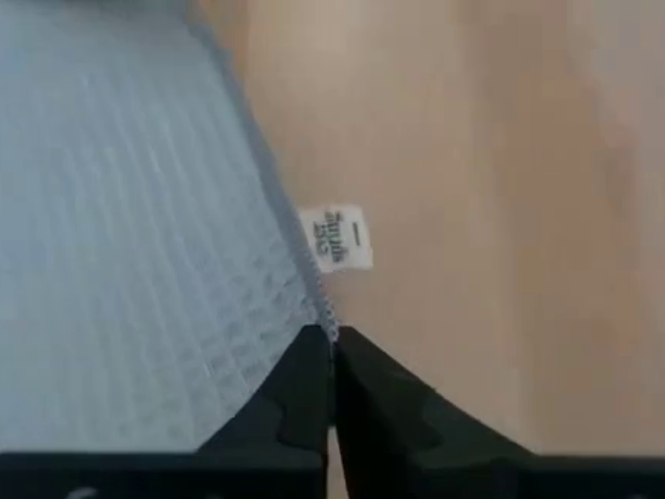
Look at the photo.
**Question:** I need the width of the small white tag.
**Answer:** 21 mm

